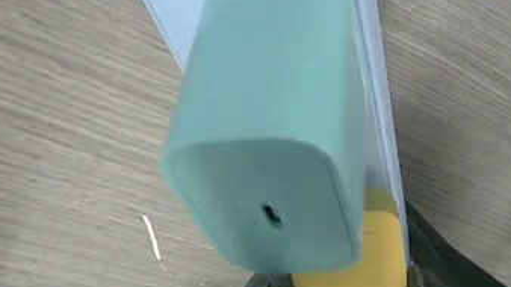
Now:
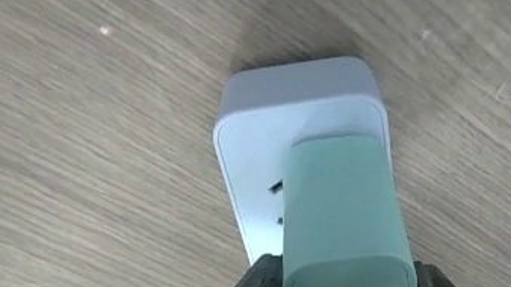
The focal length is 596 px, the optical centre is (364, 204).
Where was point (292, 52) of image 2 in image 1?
out of view
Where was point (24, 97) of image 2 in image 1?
out of view
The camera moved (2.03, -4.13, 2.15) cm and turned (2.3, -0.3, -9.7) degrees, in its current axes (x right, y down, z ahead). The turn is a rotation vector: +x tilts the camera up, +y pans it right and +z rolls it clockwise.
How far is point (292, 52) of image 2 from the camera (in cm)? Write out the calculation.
Same point in image 1: out of view, so can't triangulate
Estimated depth ≈ 16.7 cm
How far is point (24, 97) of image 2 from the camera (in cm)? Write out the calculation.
Same point in image 1: out of view, so can't triangulate
Estimated depth ≈ 16.6 cm
